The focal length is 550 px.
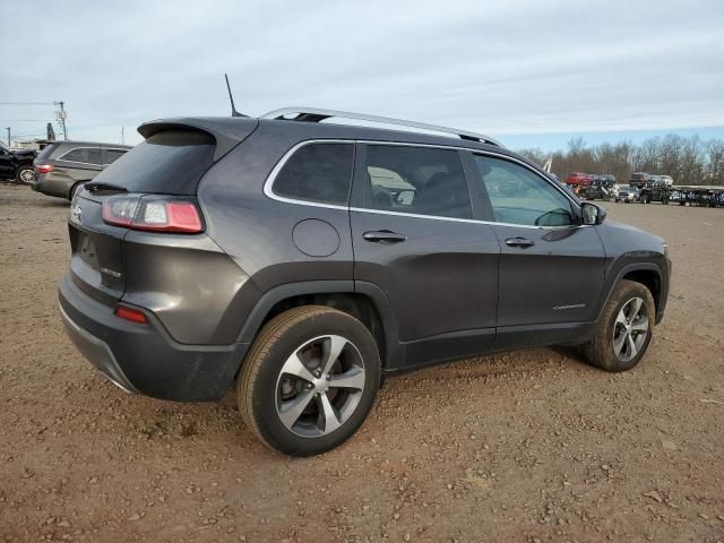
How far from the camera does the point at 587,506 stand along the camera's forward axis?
258cm

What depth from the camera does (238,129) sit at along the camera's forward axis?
274 centimetres

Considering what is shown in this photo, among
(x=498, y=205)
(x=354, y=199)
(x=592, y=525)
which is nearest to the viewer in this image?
(x=592, y=525)

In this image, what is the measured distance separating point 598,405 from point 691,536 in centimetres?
133

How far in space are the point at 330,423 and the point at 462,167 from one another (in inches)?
68.1

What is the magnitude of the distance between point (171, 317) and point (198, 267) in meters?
0.25

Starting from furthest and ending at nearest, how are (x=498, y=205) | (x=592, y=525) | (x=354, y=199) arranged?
(x=498, y=205), (x=354, y=199), (x=592, y=525)

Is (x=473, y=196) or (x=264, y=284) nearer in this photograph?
(x=264, y=284)

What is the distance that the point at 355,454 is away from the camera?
297 cm

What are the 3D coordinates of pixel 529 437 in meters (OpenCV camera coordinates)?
(0.98, 0.97, 3.23)

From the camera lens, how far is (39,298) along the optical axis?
5684 millimetres

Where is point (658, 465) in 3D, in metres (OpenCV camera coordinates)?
(1.59, 1.04, 2.96)

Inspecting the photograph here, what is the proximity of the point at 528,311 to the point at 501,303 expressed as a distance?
0.92 feet

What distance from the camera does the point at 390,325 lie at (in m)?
3.04

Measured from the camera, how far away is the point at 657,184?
145 ft

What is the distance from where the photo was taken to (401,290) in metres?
3.01

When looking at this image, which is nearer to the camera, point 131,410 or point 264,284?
point 264,284

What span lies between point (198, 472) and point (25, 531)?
75 cm

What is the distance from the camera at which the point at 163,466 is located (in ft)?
9.11

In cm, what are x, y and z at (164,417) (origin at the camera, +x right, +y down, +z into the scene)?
(-116, 86, 326)

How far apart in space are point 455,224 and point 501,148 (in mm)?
787

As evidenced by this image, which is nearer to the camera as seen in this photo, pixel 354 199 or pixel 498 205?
pixel 354 199

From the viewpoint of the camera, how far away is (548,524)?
2457 mm
